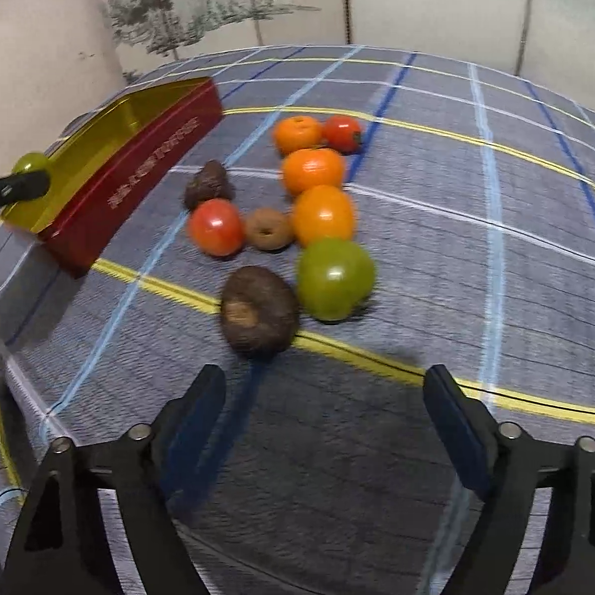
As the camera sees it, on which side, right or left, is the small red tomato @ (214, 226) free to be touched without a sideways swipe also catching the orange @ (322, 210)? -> left
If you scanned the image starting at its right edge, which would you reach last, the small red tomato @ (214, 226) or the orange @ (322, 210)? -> the small red tomato
